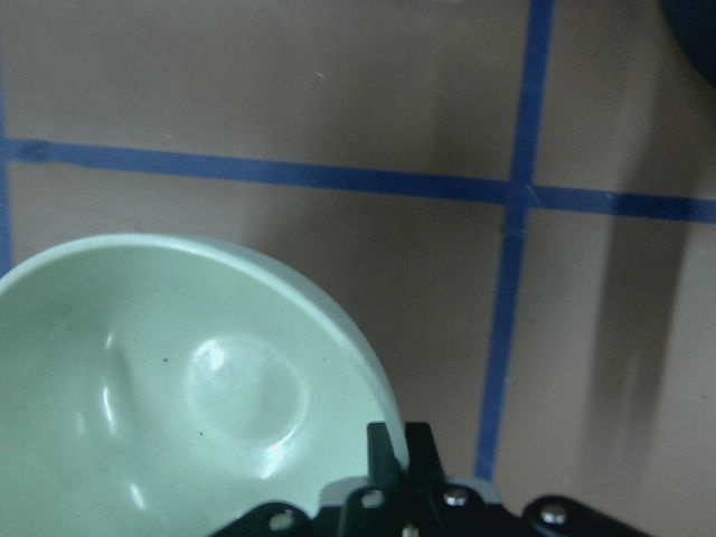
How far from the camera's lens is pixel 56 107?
230 millimetres

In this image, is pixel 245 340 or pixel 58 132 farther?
pixel 58 132

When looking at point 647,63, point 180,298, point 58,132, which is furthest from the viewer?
point 58,132

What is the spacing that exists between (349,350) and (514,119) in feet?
0.434

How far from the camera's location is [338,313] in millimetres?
155

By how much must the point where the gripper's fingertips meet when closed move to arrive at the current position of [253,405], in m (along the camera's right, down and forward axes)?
(-0.051, -0.008, 0.029)

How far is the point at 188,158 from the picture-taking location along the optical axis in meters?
0.230

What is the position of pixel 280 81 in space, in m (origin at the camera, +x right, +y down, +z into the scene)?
(-0.034, -0.080, 0.221)

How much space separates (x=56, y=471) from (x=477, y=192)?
0.189 metres

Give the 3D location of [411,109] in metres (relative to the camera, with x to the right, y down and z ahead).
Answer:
(0.022, -0.068, 0.219)

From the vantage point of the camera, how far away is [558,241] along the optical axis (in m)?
0.225

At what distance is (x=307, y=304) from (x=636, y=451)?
18.7cm

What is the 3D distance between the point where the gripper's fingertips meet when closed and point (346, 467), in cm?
2.5

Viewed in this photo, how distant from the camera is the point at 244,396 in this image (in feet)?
0.622

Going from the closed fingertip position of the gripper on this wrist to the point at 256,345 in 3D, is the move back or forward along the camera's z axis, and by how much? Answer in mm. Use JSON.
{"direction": "forward", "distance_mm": 25}

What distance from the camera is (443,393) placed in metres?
0.242

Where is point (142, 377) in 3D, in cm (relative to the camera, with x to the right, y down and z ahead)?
(-7.6, 3.8, 18.3)

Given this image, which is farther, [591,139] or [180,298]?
[591,139]

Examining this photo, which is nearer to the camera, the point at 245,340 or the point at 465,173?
the point at 245,340

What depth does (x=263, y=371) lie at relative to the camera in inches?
7.37

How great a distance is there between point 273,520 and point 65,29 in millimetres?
223

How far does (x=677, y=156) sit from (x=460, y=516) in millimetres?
183

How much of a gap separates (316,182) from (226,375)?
0.091 meters

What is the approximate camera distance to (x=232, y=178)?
23.0cm

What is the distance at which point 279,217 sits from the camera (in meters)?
0.232

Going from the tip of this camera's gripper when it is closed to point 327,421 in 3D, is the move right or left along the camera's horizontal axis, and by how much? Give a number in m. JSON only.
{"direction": "left", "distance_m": 0.023}

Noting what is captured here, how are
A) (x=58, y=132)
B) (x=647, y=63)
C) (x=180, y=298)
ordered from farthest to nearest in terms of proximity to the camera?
1. (x=58, y=132)
2. (x=647, y=63)
3. (x=180, y=298)
